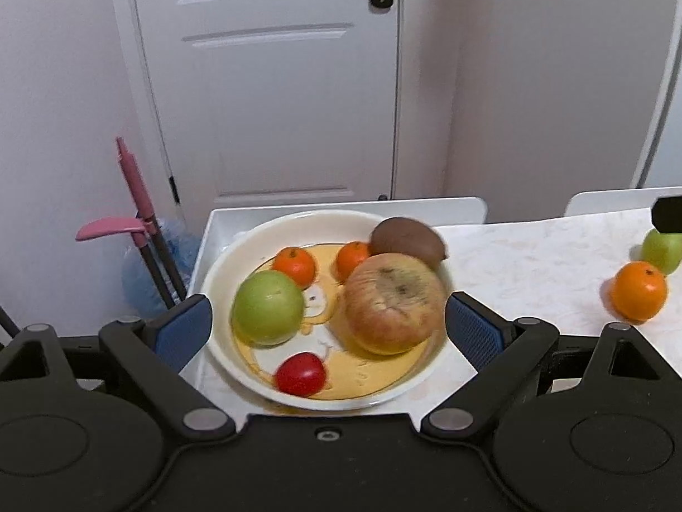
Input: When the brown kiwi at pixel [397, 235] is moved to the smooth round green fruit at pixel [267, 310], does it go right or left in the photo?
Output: Left
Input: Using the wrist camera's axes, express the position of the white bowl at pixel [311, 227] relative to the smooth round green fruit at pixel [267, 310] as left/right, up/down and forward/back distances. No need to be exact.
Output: Right: 25 mm, up: 52 mm and forward: 113 mm
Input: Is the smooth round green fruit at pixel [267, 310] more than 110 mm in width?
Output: No
